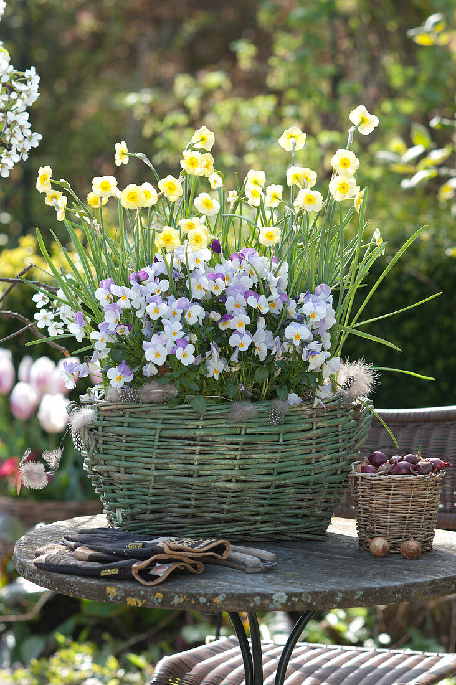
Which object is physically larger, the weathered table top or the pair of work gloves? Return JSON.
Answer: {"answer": "weathered table top"}
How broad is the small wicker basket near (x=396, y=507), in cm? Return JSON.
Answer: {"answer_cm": 11}
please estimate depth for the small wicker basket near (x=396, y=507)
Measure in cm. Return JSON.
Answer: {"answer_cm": 143}
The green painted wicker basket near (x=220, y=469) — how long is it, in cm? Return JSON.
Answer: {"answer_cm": 35}
